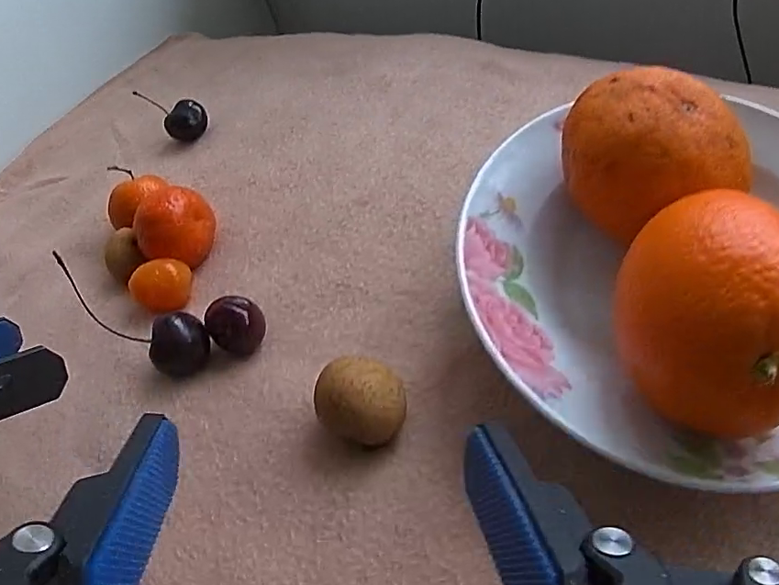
If this picture were rotated 180 degrees, would the small brown fruit @ (359,399) end up to the left or right of the orange fruit @ (721,307)?
=> right
If a grayscale depth render shows close things white and distant things black, which would be whiter, the small brown fruit @ (359,399) or the orange fruit @ (721,307)?
=> the orange fruit
To switch this shot from landscape to portrait, suppose you rotate it a quarter turn to the right, clockwise. Would the small brown fruit @ (359,399) then sit below or above the orange fruit @ (721,307)?
=> above
